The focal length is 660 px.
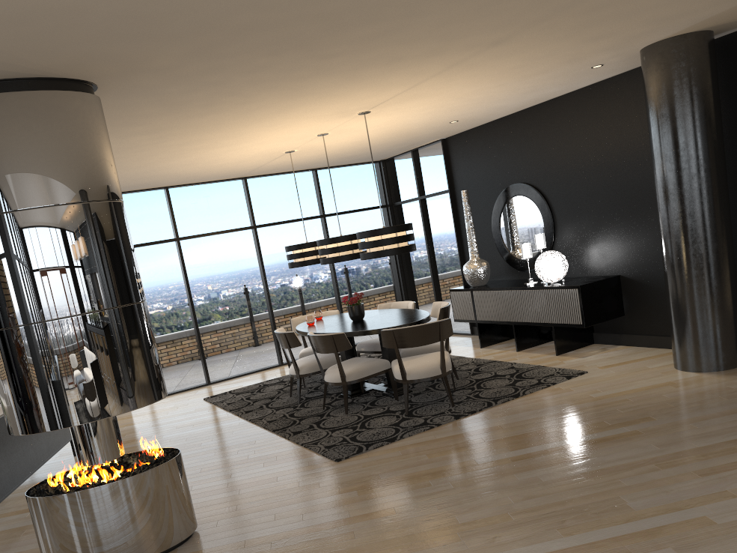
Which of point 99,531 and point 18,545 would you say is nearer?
point 99,531

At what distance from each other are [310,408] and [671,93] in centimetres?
430

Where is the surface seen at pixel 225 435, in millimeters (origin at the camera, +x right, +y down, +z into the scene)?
(-1376, 1527, 6236)

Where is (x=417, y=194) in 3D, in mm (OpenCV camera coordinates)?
(720, -1204, 9949)

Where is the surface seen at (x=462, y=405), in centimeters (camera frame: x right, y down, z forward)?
(84, 114, 581)

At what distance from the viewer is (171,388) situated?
8.86m

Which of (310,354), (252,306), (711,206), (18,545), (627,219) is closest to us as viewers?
(18,545)

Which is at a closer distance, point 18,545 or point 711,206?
point 18,545

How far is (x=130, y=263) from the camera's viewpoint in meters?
3.84

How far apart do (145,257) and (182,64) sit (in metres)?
5.43

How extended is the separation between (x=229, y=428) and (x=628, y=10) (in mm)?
4879

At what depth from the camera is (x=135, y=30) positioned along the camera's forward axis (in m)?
3.15

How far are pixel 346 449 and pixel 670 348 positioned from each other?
11.7 ft

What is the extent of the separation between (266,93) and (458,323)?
558cm

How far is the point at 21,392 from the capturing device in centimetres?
353

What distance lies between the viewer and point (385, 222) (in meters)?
10.5

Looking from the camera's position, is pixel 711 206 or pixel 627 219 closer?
pixel 711 206

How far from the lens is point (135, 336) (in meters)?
3.78

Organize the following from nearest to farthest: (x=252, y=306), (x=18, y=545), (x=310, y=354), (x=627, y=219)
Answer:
(x=18, y=545) → (x=627, y=219) → (x=310, y=354) → (x=252, y=306)

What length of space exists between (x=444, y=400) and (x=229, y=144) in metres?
3.23

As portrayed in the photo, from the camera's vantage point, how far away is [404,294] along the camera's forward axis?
34.5ft

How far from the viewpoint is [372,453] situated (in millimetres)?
4963

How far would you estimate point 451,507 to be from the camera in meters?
3.76
